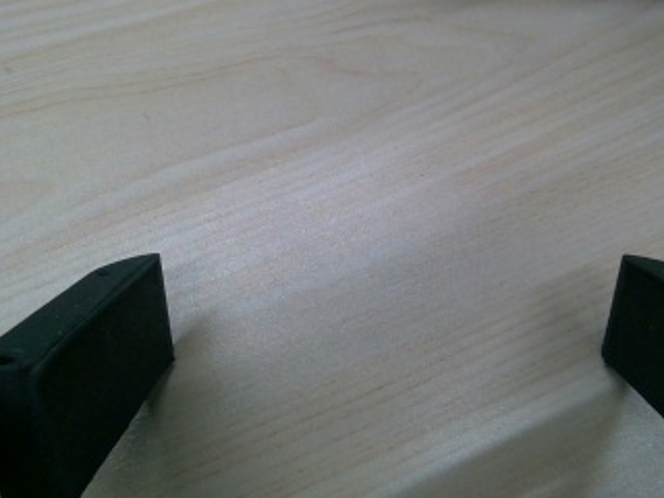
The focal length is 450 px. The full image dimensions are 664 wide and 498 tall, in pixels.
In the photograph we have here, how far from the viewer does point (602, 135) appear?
5.67 inches

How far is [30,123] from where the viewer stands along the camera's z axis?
0.482ft

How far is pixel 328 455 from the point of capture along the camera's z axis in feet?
0.329

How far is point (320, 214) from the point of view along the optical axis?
5.08 inches

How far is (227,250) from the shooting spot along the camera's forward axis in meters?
0.124

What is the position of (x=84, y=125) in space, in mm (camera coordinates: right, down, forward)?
(-79, -40, 146)

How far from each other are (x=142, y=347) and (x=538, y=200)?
0.112 meters

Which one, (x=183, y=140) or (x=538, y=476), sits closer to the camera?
(x=538, y=476)

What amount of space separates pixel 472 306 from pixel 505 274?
1.3 centimetres

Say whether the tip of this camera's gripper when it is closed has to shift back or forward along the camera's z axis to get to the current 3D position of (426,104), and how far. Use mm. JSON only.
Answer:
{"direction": "forward", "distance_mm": 38}

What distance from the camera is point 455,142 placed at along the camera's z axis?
0.143 m

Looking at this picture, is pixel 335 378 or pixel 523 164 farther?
pixel 523 164

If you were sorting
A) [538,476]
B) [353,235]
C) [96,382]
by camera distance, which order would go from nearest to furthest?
[96,382]
[538,476]
[353,235]

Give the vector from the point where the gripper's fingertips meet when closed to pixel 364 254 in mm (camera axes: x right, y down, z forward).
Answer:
(-4, -6, 11)

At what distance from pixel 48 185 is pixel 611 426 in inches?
6.44

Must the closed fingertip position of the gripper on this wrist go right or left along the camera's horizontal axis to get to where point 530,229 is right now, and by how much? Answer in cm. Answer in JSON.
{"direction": "right", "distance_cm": 4.3}

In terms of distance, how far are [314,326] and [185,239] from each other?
0.144ft

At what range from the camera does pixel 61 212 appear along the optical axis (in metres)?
0.130

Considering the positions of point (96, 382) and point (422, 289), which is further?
point (422, 289)

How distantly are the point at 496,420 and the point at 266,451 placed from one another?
5.3cm

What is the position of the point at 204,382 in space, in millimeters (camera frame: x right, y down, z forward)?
(-30, 32, 108)

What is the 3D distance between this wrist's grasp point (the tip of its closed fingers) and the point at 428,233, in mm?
24

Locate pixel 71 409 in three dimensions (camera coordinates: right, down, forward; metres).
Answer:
(-0.036, 0.023, 0.064)

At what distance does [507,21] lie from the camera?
0.171m

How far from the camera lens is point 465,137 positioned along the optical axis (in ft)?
0.473

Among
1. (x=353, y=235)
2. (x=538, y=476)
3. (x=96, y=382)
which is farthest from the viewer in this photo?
(x=353, y=235)

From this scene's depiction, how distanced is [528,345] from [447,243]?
34 millimetres
